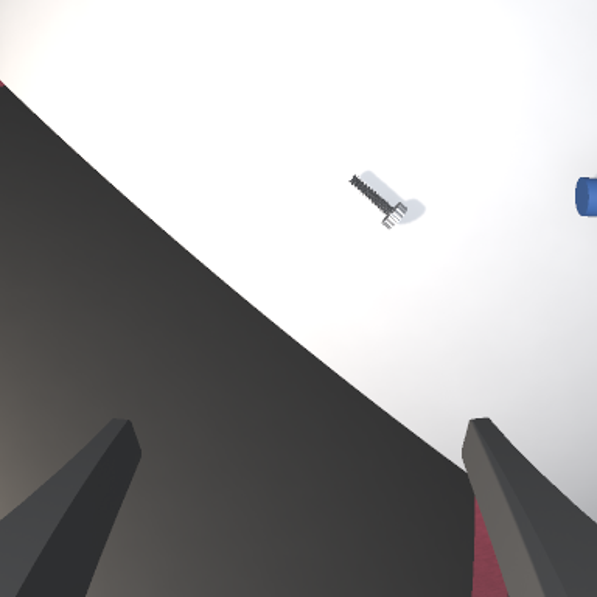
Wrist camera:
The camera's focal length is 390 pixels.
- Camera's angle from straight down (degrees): 34°
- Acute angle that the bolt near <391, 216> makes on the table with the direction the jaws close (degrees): 39°
